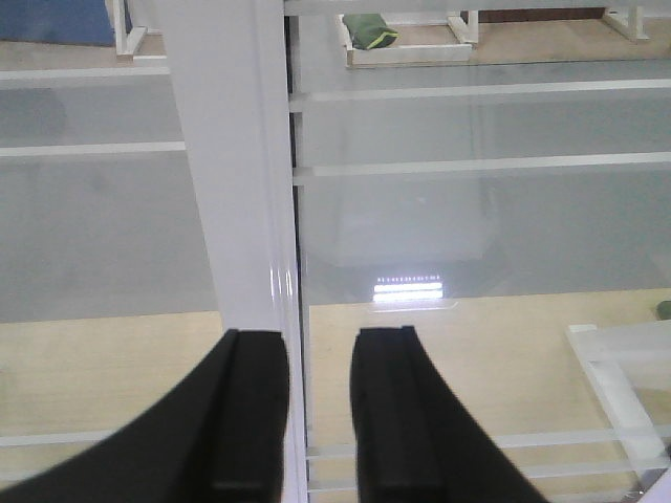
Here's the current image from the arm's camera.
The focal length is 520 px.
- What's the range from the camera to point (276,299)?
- roughly 19.2 inches
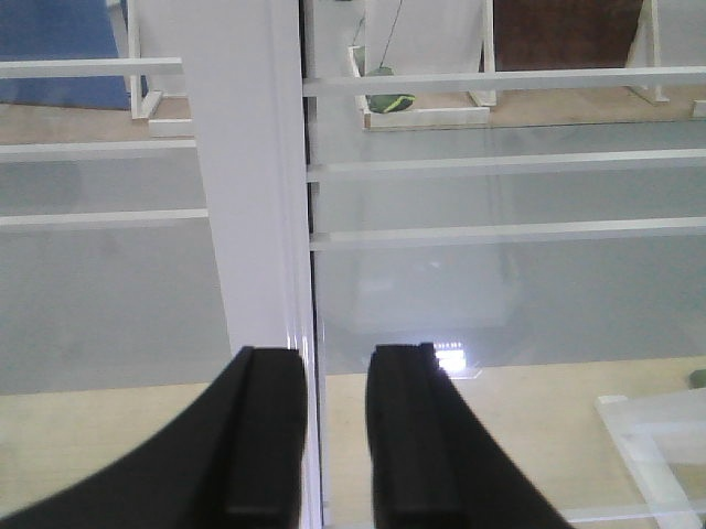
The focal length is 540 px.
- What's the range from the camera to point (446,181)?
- roughly 16.6 inches
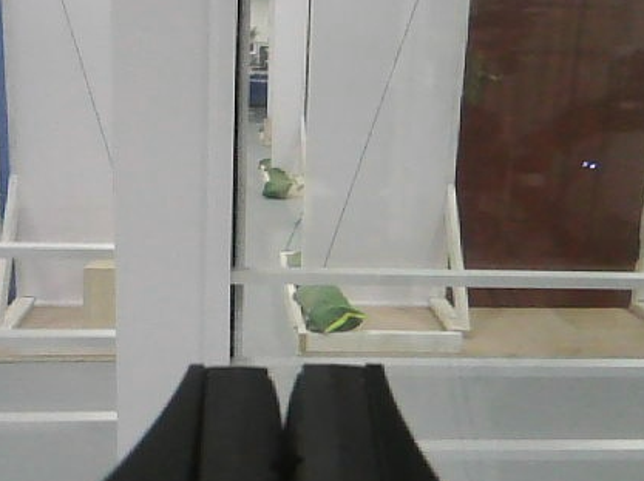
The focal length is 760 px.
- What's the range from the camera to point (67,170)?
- roughly 21.5 inches
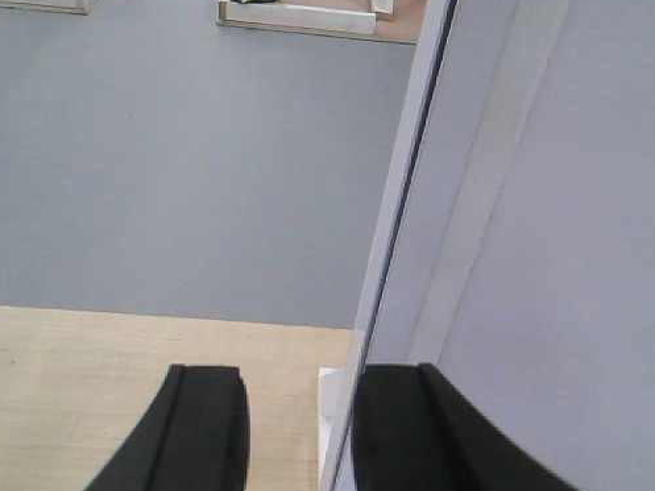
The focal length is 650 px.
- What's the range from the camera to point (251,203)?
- roughly 68.8 inches
